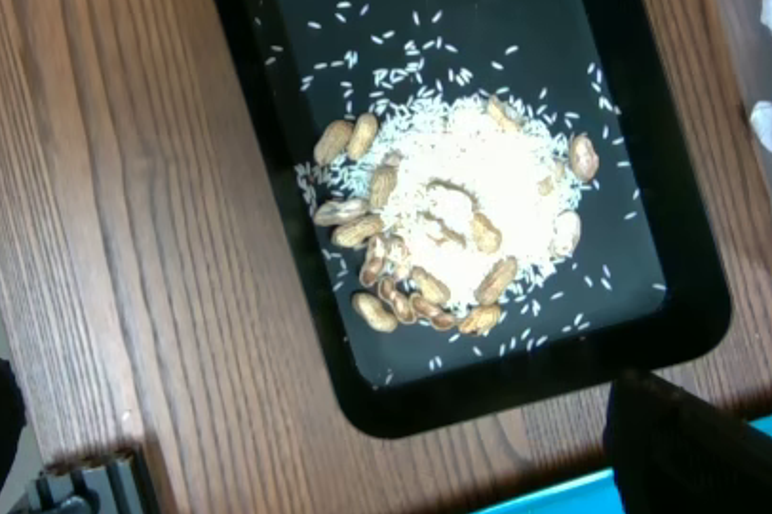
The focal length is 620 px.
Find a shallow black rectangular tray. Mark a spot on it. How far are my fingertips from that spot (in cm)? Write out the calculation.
Where the fingertips would meet: at (309, 394), depth ~ 9.5 cm
Shallow black rectangular tray: at (675, 328), depth ~ 31.1 cm
Ahead = object depth - fingertip depth = 31.1 - 9.5 = 21.6 cm
Right of the fingertips ~ 18.4 cm
Down from the fingertips ~ 4.4 cm
Straight-line distance = sqrt(ahead**2 + right**2 + down**2) = sqrt(21.6**2 + 18.4**2 + 4.4**2) = 28.7 cm
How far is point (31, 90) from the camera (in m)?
0.339
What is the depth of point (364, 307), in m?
0.324
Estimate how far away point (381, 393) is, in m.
0.330
